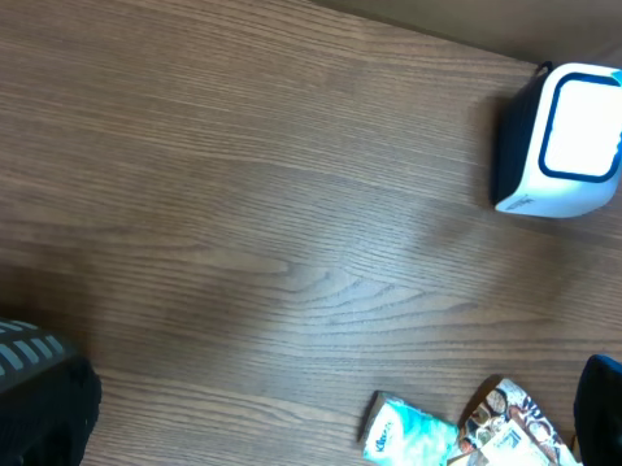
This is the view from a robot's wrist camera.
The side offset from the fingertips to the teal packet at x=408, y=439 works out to 8.2 cm right.
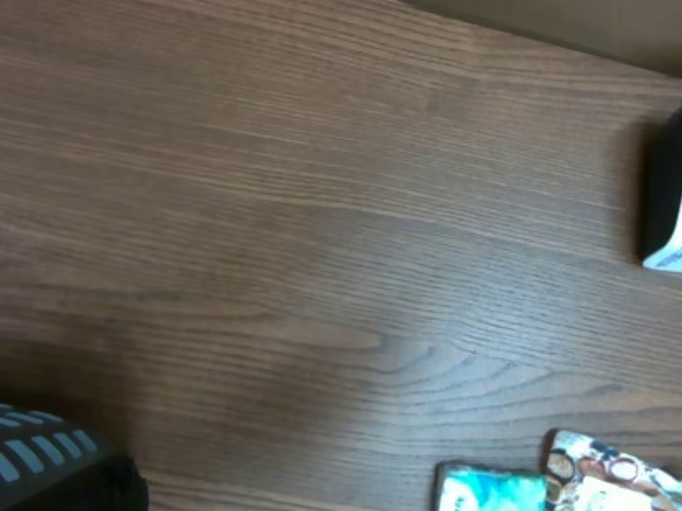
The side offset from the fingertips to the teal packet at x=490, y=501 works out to 4.9 cm right.
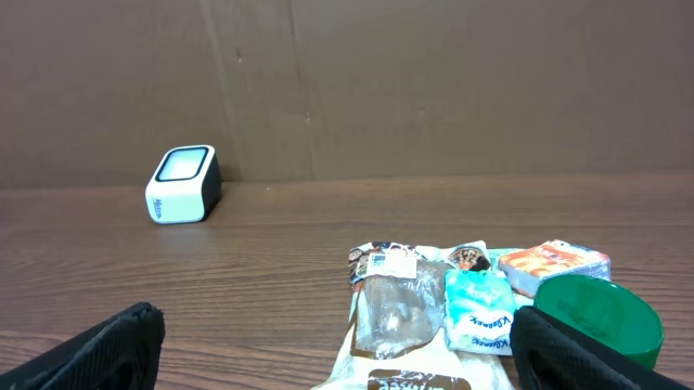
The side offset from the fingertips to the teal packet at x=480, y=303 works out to 10.4 cm right.
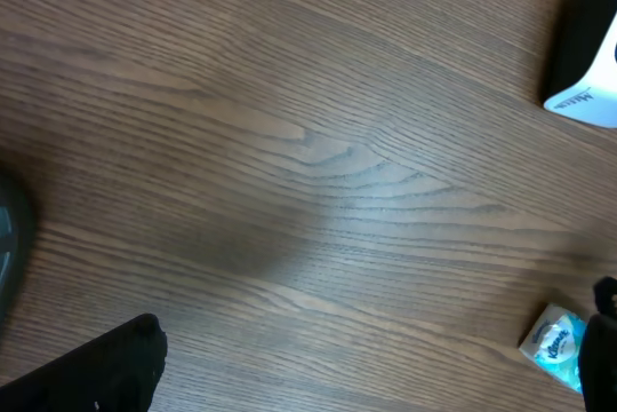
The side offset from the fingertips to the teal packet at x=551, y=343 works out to 4.8 cm right.
